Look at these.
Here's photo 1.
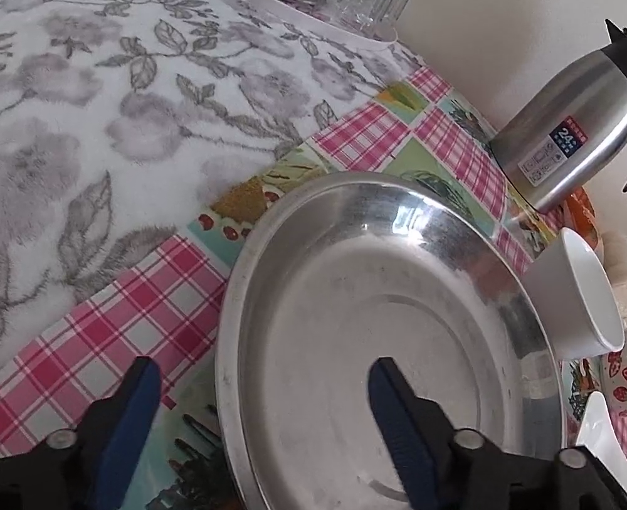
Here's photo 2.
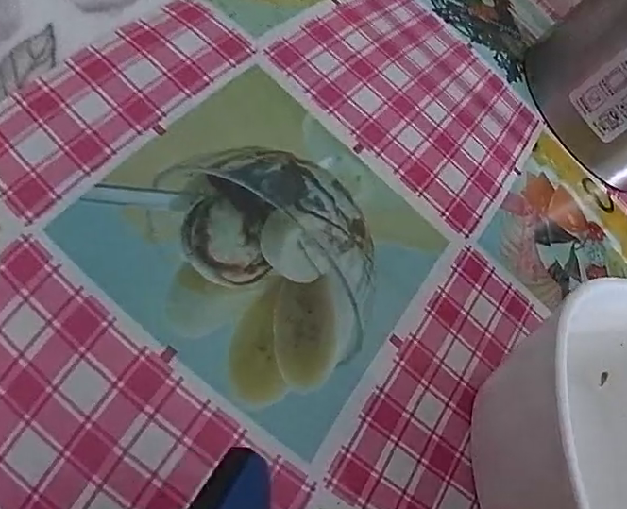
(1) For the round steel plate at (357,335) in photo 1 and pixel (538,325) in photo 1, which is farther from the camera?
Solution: pixel (538,325) in photo 1
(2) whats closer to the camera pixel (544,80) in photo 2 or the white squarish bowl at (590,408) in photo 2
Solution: the white squarish bowl at (590,408) in photo 2
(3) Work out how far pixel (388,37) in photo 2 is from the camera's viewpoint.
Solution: 28.7 centimetres
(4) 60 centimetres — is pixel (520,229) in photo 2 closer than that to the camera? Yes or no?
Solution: yes
